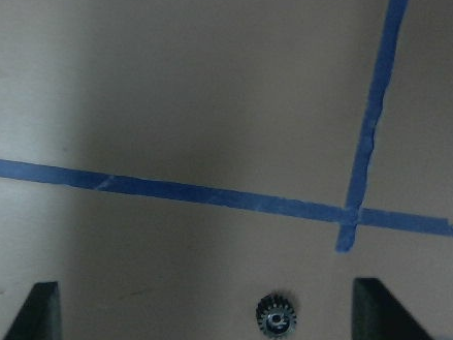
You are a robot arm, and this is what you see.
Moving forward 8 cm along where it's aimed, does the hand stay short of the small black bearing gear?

Yes.

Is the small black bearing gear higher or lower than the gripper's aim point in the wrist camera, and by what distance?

It's 6.8 cm down.

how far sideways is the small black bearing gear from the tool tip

Best guess: 5.1 cm to the right.

